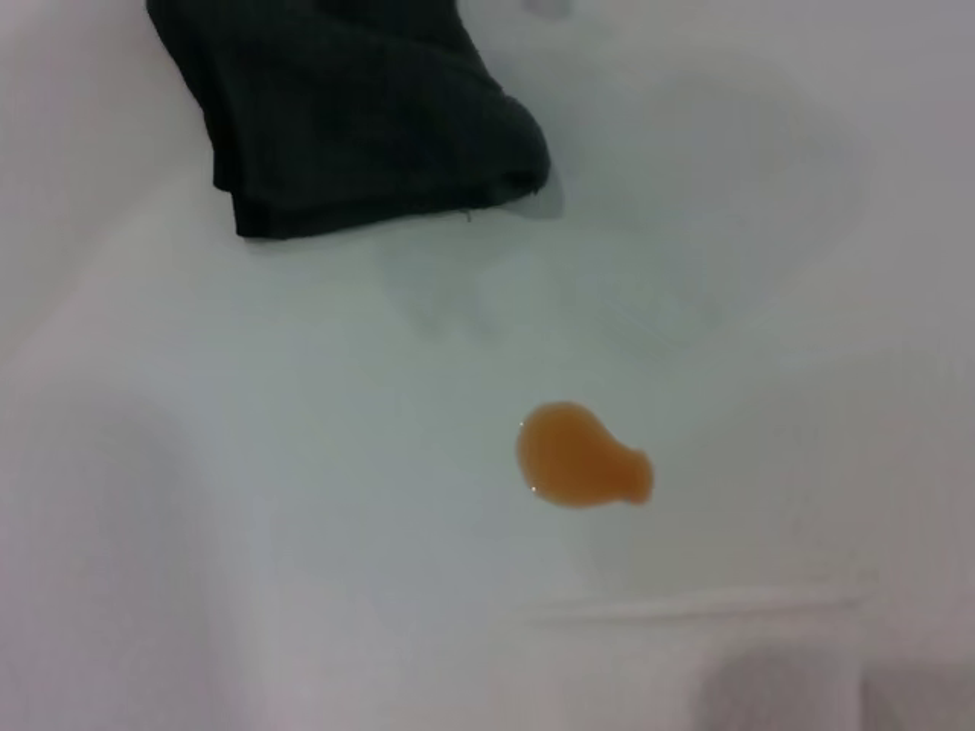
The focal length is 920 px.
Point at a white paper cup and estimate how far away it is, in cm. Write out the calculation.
Pixel: (753, 658)
Endpoints: (520, 659), (859, 659)
Size in pixels = 859 - 520 = 339 px
Physical size ≈ 8.4 cm
Depth = focal length * physical size / size in pixels = 920 * 8.4 / 339 = 22.8 cm
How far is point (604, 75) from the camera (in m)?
0.295
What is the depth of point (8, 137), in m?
0.285
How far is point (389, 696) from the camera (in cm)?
22.7
